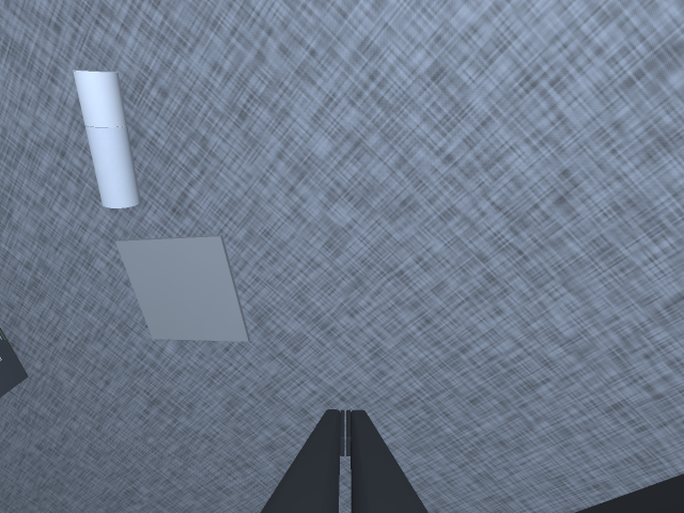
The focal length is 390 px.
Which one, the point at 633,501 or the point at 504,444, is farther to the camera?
the point at 633,501

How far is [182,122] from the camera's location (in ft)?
0.630

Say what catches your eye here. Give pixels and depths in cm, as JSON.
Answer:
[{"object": "battery", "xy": [108, 137], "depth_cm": 18.6}, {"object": "tile", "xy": [185, 288], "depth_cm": 23.3}]

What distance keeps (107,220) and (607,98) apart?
257mm

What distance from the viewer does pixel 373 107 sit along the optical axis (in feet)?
0.559

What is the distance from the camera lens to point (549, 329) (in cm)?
19.6

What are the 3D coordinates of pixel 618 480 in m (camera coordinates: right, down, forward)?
(0.162, 0.131, 0.226)

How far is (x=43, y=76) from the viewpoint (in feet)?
0.649

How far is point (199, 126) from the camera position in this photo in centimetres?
19.1

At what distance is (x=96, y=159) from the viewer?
0.624 feet

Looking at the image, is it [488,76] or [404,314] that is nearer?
[488,76]

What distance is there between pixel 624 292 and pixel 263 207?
18.0 centimetres

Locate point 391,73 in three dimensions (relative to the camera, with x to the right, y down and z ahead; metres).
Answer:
(0.021, -0.078, 0.163)

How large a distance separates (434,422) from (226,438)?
15.6 cm

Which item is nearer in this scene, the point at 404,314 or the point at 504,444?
the point at 404,314

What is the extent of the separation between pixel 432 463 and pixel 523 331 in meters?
0.115

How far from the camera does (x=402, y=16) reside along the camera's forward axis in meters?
0.154

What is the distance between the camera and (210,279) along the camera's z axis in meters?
0.226
